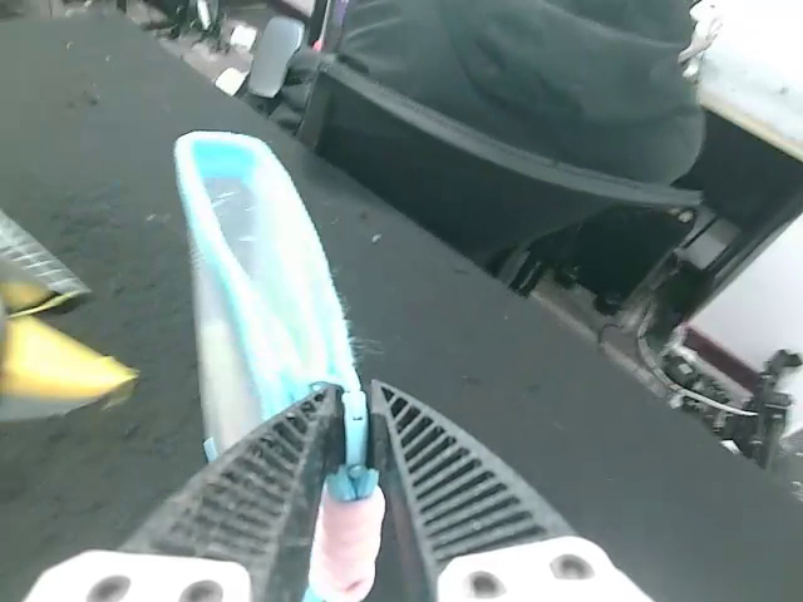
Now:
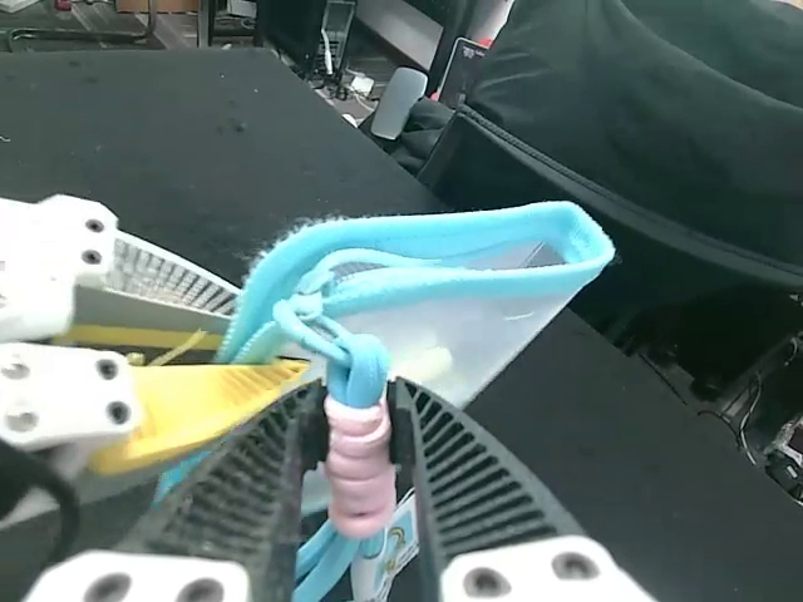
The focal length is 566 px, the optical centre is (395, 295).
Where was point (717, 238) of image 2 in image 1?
[577, 168]
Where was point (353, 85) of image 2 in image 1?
[233, 38]
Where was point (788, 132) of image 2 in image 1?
[629, 61]
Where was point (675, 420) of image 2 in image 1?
[549, 338]
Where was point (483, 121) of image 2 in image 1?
[347, 74]
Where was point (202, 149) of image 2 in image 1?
[55, 128]
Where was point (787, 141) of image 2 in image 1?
[628, 69]
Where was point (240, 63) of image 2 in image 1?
[88, 29]
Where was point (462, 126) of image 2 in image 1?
[327, 81]
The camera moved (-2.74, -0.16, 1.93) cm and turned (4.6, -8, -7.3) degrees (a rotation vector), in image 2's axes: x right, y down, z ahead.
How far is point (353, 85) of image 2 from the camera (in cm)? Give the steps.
Same point in image 1: (233, 38)
Lens distortion: small
With the camera's turn undone = (233, 38) rotated by (-4.6, 8, 7.3) degrees = (348, 84)
Disparity in x = 348 - 353 = -5 px, too small to triangulate
Depth by eye ≈ 196.1 cm
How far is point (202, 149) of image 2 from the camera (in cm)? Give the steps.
Same point in image 1: (55, 128)
Lens distortion: small
With the camera's turn undone = (55, 128) rotated by (-4.6, 8, 7.3) degrees = (179, 152)
Disparity in x = 179 - 202 = -23 px
Pixels from centre = 179 - 395 = -216 px
Depth = (focal length · move right - pixels from centre · move ahead) / disparity = (566 · (-2.74) - (-216) · 1.93) / (-23) = (-1550.84 - (-416.88)) / (-23) = -1133.96 / (-23) = 49.3 cm
